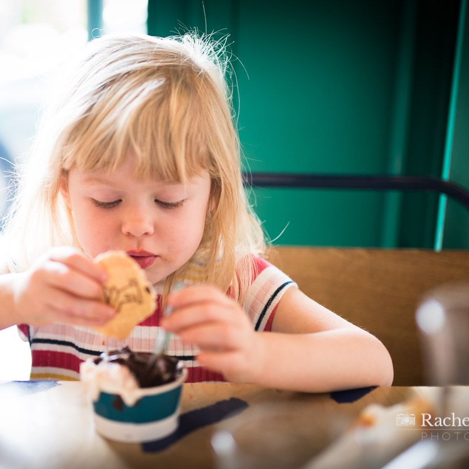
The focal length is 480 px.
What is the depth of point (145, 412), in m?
0.495
